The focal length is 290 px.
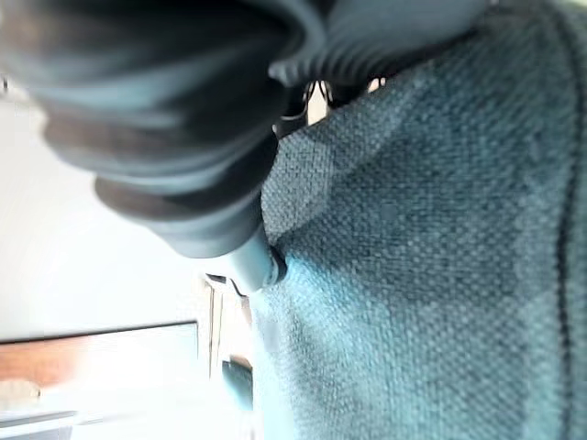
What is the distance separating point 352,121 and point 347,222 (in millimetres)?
34

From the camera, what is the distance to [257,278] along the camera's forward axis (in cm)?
10.1

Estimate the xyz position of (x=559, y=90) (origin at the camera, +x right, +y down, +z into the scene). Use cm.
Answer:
(7.0, -3.6, 7.2)

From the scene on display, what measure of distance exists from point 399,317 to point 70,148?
0.331 ft

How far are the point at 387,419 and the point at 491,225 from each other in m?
0.08

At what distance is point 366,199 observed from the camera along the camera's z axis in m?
0.10

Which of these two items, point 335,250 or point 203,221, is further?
point 335,250

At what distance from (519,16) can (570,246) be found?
60 millimetres

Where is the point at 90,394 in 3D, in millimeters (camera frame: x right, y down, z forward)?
(-773, 647, 1172)

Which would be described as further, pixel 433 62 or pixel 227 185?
pixel 433 62

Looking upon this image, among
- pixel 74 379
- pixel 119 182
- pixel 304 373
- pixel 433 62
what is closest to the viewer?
pixel 119 182

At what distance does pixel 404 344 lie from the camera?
0.10 m

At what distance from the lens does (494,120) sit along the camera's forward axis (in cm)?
8.1

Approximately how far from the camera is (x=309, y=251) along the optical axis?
105 millimetres

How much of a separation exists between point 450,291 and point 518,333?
1.9 cm

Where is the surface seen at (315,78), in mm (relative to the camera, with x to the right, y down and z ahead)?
(9, -42, 78)

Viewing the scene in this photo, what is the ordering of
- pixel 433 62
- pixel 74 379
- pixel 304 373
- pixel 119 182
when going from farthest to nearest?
pixel 74 379
pixel 304 373
pixel 433 62
pixel 119 182

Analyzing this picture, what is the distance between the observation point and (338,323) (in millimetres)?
106

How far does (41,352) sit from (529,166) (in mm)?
1390

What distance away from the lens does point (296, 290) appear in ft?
0.36

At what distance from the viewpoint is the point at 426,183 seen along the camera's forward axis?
91 millimetres

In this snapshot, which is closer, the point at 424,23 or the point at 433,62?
the point at 424,23

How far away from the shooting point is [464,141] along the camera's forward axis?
0.278 feet
